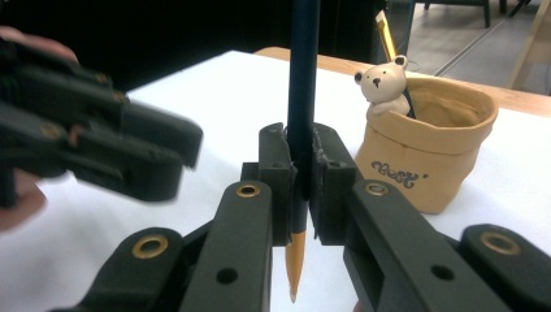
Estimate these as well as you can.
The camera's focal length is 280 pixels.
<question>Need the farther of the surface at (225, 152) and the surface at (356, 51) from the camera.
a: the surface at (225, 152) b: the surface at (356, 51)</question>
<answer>b: the surface at (356, 51)</answer>
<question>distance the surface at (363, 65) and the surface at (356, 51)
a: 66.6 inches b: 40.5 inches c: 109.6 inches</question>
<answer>b: 40.5 inches</answer>
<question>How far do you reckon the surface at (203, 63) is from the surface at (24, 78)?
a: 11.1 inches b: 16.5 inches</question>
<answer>b: 16.5 inches</answer>
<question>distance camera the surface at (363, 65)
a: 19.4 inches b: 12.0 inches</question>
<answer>a: 19.4 inches</answer>
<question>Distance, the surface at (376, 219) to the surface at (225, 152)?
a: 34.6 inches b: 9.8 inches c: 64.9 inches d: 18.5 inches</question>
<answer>b: 9.8 inches</answer>
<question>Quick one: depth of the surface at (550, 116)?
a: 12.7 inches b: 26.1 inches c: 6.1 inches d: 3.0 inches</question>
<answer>a: 12.7 inches</answer>
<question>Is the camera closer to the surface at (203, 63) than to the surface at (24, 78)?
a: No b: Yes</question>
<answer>a: No</answer>
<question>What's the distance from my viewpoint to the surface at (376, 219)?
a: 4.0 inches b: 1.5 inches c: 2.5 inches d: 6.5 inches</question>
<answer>c: 2.5 inches</answer>
